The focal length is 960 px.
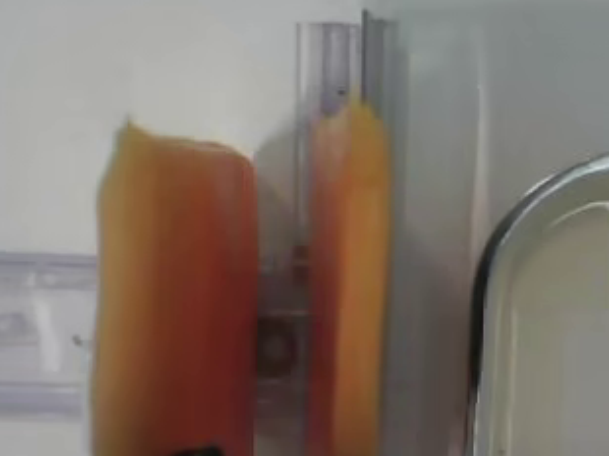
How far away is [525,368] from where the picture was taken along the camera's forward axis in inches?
8.01

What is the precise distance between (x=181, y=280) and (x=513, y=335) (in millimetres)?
99

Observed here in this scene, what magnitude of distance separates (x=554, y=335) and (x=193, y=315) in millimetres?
99

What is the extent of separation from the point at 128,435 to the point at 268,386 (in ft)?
0.312

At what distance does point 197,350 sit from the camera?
0.135 metres

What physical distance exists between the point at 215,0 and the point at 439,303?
77 mm

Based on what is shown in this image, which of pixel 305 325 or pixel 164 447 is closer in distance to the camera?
pixel 164 447

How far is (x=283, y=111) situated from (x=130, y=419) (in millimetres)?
101

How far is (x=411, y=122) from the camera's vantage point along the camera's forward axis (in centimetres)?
20.0

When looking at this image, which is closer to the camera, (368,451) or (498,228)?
(368,451)

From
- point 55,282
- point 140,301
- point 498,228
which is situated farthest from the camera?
point 55,282

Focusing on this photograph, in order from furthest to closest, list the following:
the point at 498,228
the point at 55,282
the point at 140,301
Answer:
the point at 55,282
the point at 498,228
the point at 140,301

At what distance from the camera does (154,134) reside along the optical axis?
204 mm

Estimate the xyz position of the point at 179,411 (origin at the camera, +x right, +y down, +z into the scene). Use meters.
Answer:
(-0.016, 0.024, 0.126)

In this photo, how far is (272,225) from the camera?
20.4 centimetres

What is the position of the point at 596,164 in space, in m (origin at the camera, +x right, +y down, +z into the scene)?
(0.055, -0.012, 0.177)

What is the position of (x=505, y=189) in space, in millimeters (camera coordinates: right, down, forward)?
(42, -8, 199)

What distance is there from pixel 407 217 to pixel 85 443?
8.5cm

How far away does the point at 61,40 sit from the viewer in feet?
0.672

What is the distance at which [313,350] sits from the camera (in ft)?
0.625

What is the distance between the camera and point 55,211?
0.208 meters

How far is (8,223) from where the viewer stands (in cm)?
21.0

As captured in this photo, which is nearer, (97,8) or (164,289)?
(164,289)
